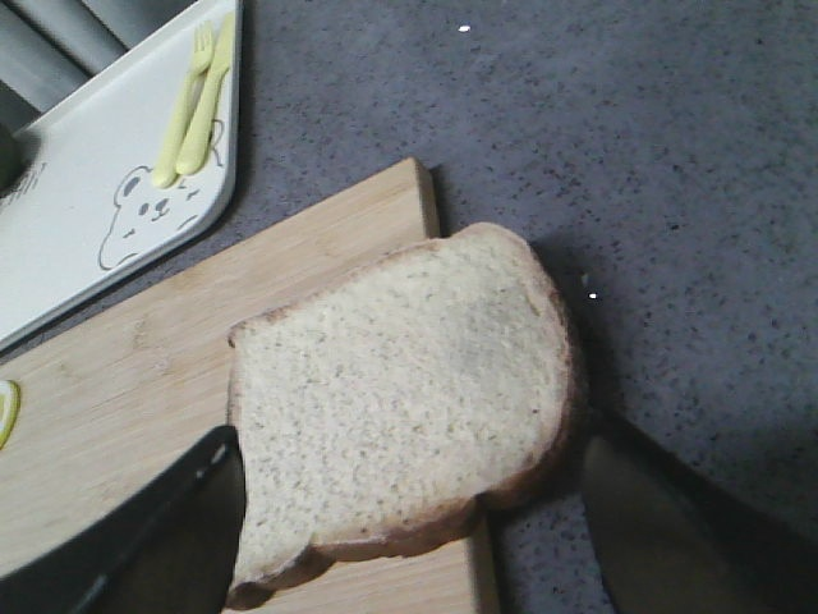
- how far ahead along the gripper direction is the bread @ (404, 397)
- about 87mm
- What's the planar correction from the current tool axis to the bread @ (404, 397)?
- left: 4mm, down: 36mm
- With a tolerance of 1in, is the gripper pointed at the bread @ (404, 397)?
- no
